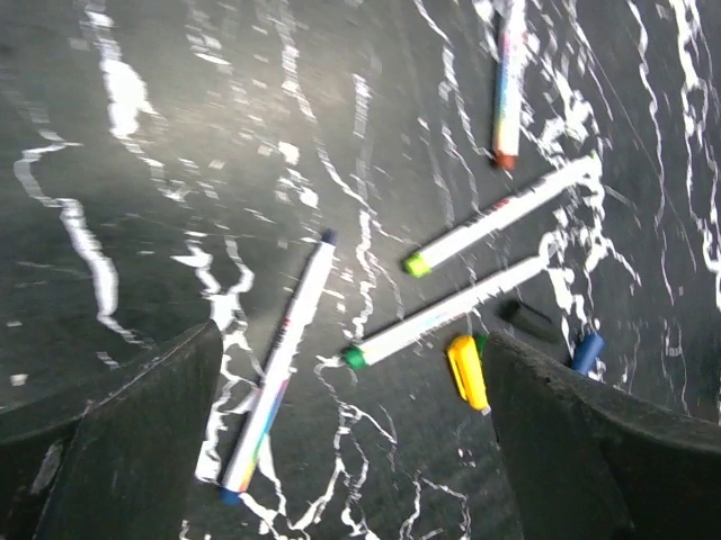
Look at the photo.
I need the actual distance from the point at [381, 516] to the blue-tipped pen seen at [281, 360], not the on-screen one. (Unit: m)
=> about 0.116 m
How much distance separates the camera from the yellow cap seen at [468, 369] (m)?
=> about 0.262 m
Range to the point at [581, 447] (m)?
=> about 0.079 m
